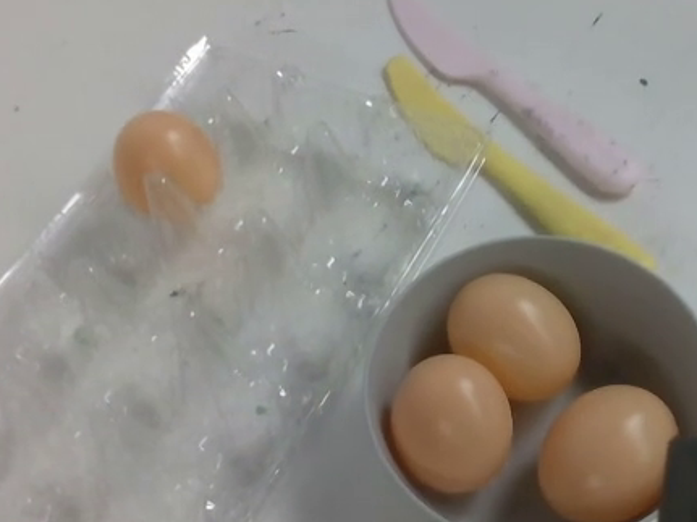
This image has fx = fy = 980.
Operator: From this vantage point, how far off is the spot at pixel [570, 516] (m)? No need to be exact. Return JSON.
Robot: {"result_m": 0.32}
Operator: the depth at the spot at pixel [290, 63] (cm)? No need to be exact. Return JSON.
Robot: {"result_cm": 51}
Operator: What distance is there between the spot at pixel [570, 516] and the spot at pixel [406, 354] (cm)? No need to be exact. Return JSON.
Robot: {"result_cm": 8}
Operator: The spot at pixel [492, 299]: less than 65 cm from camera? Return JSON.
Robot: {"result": true}
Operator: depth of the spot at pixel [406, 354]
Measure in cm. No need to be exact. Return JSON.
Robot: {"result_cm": 37}
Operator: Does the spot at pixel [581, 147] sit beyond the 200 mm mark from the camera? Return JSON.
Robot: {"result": true}
